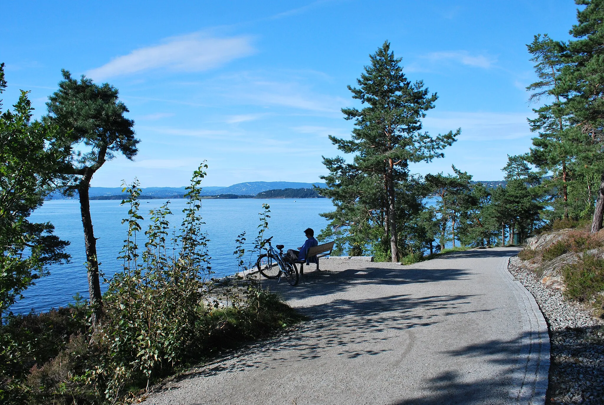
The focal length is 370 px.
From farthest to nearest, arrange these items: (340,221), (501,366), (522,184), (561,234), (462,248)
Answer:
(522,184)
(462,248)
(340,221)
(561,234)
(501,366)

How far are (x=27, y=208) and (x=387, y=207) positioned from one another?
1499cm

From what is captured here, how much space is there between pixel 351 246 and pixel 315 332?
16.1m

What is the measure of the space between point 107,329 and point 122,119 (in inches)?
269

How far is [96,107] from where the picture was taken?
9164mm

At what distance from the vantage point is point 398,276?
35.4ft

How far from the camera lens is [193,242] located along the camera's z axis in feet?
17.0

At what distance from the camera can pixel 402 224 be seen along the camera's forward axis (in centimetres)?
2155

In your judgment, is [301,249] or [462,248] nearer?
[301,249]

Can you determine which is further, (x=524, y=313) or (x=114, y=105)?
(x=114, y=105)

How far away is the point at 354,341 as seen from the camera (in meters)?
5.18

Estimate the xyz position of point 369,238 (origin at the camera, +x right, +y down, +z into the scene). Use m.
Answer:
(3.77, 2.01, 20.84)

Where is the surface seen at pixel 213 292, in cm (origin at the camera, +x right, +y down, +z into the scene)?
(-203, 206, 852)

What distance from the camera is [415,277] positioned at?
10.6 m

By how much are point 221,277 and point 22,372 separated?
9546 mm

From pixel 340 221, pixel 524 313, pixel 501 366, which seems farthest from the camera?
pixel 340 221

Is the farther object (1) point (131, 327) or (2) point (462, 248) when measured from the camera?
(2) point (462, 248)

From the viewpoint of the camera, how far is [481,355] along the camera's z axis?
4594 millimetres

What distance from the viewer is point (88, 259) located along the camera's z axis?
395 inches

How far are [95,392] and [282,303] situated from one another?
3.21m

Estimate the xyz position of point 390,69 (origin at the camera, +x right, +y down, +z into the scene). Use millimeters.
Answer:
(4017, -6029, 16906)

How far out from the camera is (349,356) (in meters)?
4.67

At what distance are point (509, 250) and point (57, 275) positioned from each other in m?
25.5
